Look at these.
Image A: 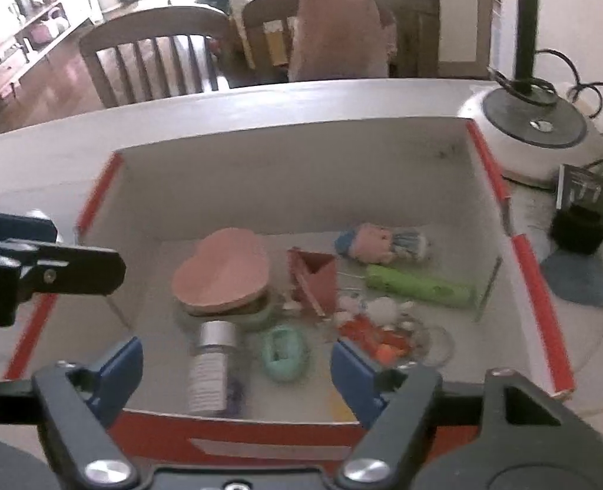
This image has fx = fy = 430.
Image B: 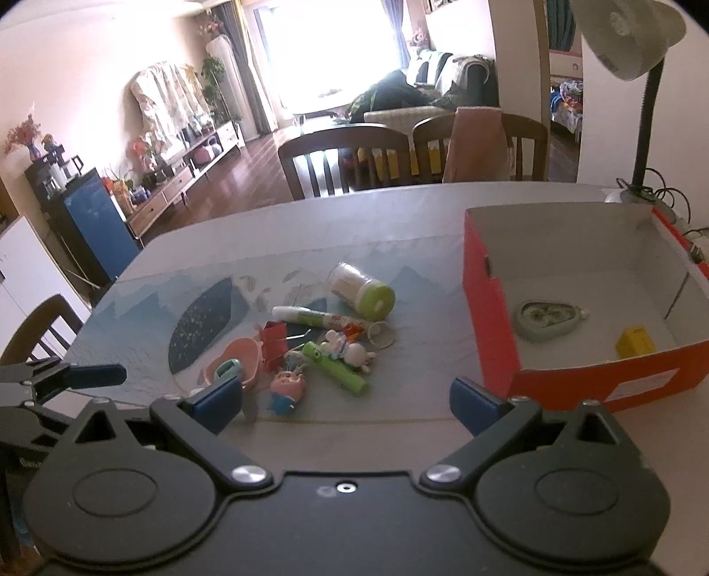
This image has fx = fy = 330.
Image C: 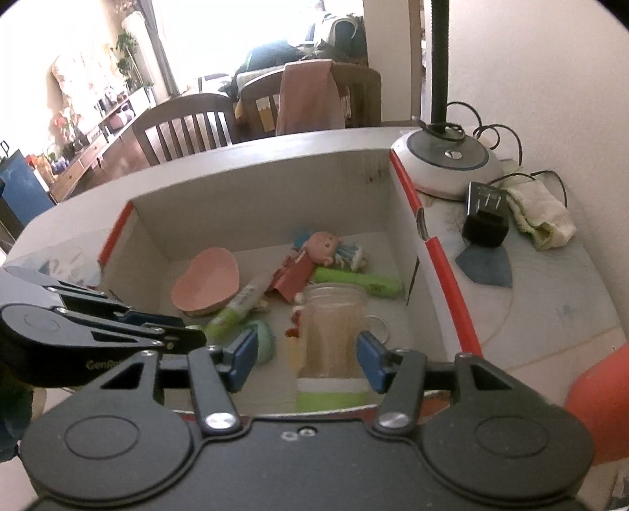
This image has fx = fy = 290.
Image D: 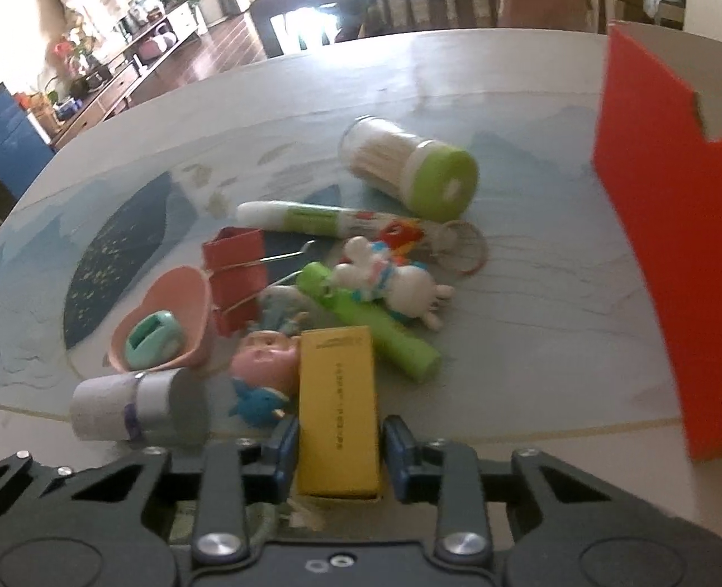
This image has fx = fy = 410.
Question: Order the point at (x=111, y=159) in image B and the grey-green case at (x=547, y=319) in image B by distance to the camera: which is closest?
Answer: The grey-green case at (x=547, y=319) in image B

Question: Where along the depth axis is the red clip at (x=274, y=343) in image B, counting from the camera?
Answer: Roughly 33.5cm

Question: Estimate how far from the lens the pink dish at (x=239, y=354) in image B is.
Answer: Roughly 36.0cm

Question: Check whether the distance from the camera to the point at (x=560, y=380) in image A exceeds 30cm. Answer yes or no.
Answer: No

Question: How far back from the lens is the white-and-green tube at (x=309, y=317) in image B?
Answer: Roughly 38.0cm

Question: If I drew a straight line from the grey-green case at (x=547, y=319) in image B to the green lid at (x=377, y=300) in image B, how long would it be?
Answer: Roughly 18.5cm

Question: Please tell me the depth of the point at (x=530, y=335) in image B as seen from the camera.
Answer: Roughly 30.1cm

